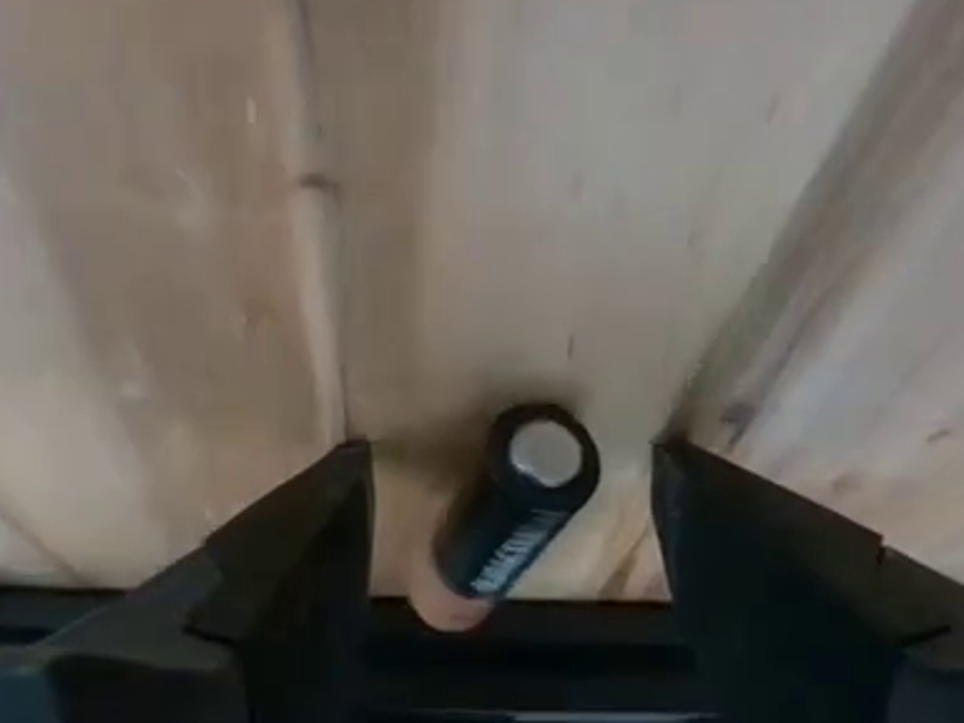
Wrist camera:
**What's the sideways correction so the jaws line up with the battery @ (x=508, y=520), in mm?**
3 to the left

